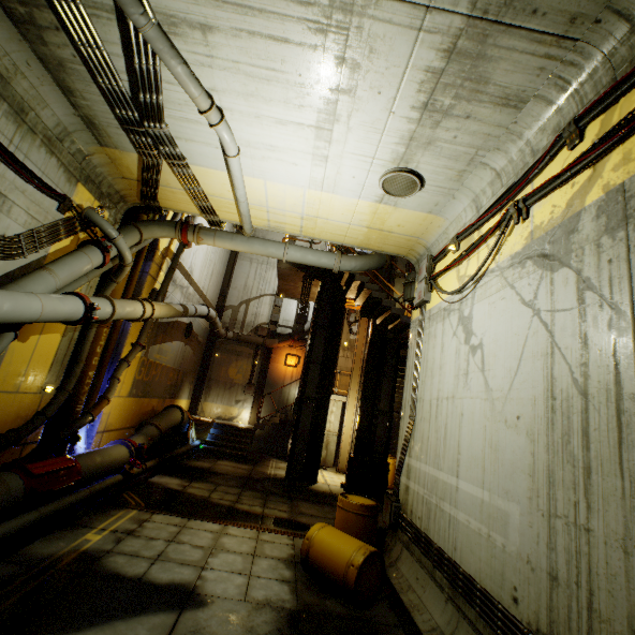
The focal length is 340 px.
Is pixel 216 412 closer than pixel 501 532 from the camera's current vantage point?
No

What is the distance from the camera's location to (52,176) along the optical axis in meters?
6.56

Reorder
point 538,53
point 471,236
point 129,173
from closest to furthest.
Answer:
point 538,53, point 471,236, point 129,173

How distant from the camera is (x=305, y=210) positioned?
322 inches

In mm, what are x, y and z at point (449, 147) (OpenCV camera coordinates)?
(2174, -2798, 5617)

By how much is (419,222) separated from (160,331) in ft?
34.0

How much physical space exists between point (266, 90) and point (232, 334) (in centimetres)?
1579

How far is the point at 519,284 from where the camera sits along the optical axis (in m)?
4.78

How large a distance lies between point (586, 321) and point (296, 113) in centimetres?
494

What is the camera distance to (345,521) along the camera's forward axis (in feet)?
20.9

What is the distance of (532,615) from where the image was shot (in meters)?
3.56

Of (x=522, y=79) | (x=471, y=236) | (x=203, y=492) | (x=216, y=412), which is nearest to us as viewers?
(x=522, y=79)

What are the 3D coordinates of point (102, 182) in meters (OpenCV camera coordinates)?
(-5.09, -3.19, 8.02)

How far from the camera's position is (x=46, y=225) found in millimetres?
6596

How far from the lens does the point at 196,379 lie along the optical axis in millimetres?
19665

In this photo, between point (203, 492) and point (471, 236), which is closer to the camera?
point (471, 236)

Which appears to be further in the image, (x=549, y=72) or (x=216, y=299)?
(x=216, y=299)

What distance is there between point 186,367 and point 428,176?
14.9 metres

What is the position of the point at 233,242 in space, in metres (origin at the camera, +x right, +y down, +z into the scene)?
(-2.36, -2.09, 9.54)

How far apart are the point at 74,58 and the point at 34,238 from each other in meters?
3.17

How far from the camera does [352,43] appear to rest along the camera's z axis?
14.1 feet

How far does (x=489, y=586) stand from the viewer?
4263 millimetres

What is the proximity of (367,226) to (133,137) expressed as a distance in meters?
5.28
